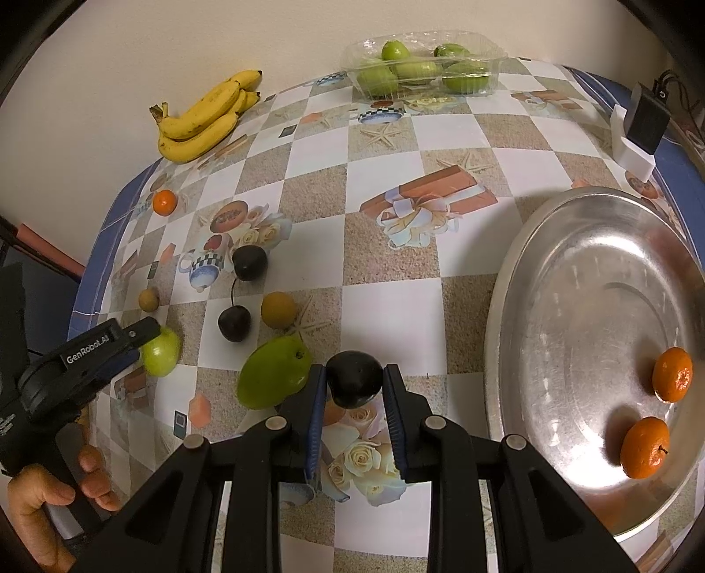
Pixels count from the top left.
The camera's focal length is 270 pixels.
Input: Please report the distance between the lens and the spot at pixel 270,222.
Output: The z-distance from the camera to the spot at pixel 270,222 is 22.8 centimeters.
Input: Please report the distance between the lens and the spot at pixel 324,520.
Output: The z-distance from the camera to the spot at pixel 324,520 is 13.3 centimeters.
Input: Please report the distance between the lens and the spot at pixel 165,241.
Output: The z-distance from the camera to the spot at pixel 165,241 is 28.6 centimeters.
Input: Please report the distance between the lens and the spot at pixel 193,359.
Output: The z-distance from the camera to the spot at pixel 193,359 is 20.7 centimeters.
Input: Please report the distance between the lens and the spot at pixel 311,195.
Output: The z-distance from the camera to the spot at pixel 311,195 is 22.3 centimeters.
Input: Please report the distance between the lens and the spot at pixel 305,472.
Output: The z-distance from the camera to the spot at pixel 305,472 is 6.2 centimeters.
